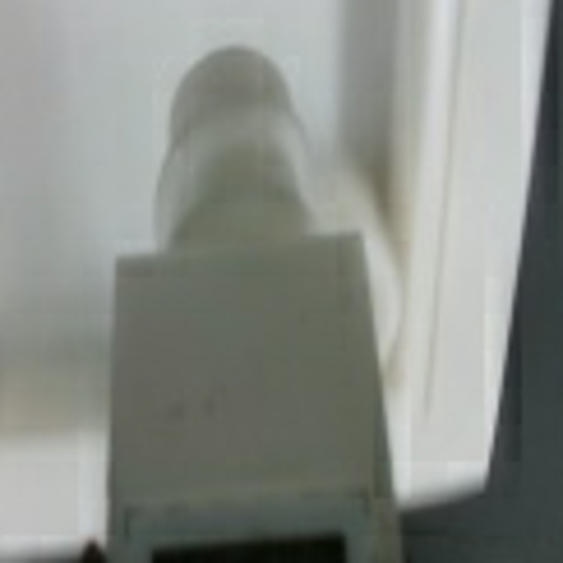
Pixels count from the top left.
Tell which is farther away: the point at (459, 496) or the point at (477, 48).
the point at (459, 496)
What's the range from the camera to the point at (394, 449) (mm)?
226 mm
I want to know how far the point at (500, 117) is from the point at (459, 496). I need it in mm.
113 mm
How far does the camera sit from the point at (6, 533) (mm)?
218 mm
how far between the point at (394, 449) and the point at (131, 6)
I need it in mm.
107 mm
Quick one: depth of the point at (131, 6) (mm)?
194 mm
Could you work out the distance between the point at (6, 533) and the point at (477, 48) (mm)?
155 mm
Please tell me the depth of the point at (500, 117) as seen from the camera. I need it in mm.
191 mm
